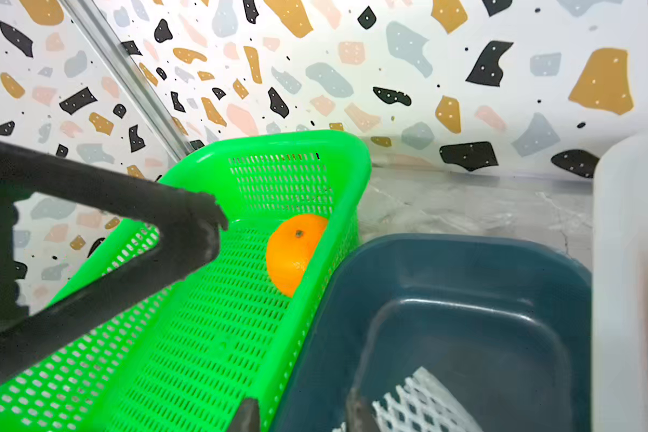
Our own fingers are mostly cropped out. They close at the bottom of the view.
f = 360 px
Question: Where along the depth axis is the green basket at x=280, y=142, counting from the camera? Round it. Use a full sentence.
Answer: The green basket at x=280, y=142 has a depth from the camera of 38 cm.

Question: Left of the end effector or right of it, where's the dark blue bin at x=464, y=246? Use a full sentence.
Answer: For alignment with the dark blue bin at x=464, y=246, the direction of travel is right.

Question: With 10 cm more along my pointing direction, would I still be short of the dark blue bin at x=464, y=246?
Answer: Yes.

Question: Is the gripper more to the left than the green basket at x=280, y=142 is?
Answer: No.

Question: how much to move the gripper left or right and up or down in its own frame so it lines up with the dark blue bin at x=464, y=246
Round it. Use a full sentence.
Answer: To line the gripper up with the dark blue bin at x=464, y=246 in its own frame, it should move 11 cm right and 4 cm down.

